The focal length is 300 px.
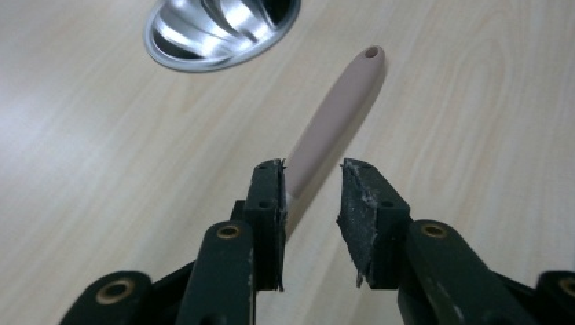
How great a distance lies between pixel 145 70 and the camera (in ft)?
0.845

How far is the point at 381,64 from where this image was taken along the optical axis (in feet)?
0.694

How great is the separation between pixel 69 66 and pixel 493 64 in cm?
35.4

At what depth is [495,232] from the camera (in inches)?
6.05

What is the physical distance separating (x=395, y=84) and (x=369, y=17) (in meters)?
0.075

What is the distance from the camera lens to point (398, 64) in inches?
8.52

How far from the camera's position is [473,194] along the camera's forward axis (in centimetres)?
16.5

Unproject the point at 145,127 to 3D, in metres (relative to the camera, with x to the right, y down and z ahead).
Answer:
(-0.108, -0.027, 0.226)

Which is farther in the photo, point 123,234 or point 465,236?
point 123,234

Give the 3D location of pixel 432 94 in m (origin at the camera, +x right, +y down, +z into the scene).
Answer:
(0.098, -0.046, 0.200)

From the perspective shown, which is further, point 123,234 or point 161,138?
point 161,138

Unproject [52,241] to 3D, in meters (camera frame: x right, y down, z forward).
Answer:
(-0.152, 0.051, 0.193)

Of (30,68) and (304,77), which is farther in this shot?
(30,68)

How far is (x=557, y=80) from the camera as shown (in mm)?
190

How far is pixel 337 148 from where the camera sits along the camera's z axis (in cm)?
19.2

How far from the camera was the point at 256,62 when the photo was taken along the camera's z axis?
240 mm

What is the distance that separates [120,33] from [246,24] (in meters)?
0.135

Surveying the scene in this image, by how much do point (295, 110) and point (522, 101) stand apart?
0.145m

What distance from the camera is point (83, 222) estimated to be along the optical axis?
7.73 inches

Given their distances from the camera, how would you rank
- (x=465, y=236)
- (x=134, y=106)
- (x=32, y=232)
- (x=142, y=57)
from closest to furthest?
(x=465, y=236) → (x=32, y=232) → (x=134, y=106) → (x=142, y=57)

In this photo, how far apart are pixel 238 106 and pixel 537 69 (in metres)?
0.204

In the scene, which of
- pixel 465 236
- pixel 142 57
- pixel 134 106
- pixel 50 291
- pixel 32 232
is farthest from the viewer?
pixel 142 57

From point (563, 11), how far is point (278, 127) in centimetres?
22.4
